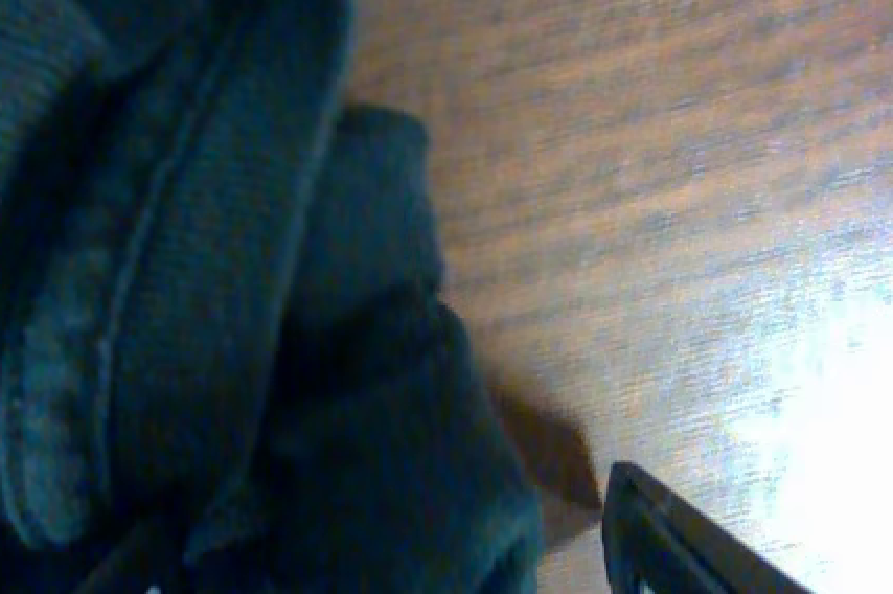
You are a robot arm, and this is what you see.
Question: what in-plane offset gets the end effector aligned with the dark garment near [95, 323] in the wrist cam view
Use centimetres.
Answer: Left 3.4cm and up 3.2cm.

